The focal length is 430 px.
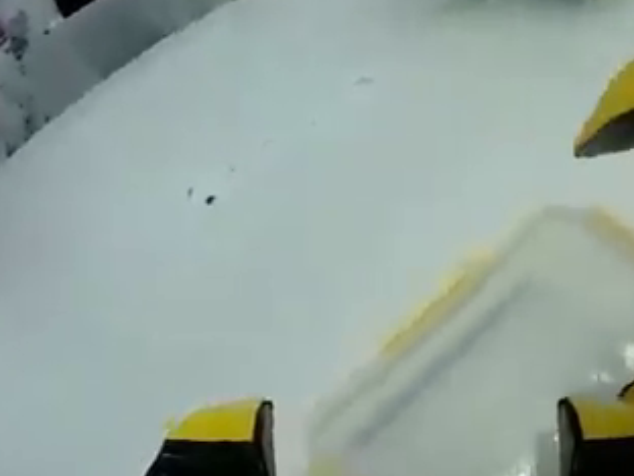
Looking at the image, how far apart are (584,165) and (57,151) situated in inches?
30.03

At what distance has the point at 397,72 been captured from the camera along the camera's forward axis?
436 millimetres

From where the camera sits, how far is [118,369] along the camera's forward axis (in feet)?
1.02

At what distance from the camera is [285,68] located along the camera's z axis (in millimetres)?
523

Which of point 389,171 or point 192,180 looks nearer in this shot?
point 389,171

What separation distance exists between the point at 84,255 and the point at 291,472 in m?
0.33

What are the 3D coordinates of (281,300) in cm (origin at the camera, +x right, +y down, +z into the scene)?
(-2.6, 4.3, 30.1)

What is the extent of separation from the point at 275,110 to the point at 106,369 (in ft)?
1.03

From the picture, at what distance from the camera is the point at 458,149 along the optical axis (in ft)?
1.09

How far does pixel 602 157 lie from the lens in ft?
0.91

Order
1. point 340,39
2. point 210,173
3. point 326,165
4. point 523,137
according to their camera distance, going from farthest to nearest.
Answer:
point 340,39, point 210,173, point 326,165, point 523,137

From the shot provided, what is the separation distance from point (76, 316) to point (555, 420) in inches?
15.77

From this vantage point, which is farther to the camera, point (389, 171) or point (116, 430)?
point (389, 171)

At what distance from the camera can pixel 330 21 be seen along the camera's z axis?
1.923 ft

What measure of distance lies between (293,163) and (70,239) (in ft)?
0.96

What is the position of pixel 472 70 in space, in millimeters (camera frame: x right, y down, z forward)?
(155, -173, 397)

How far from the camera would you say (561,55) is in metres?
0.37

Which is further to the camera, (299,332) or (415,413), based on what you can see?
(299,332)

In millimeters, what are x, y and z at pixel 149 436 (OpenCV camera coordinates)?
(-125, 139, 267)

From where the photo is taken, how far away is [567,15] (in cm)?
42.2

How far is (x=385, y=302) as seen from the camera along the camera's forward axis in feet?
0.89

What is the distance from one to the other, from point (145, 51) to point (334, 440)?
2.860 feet

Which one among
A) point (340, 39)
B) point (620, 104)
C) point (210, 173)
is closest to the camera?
point (620, 104)
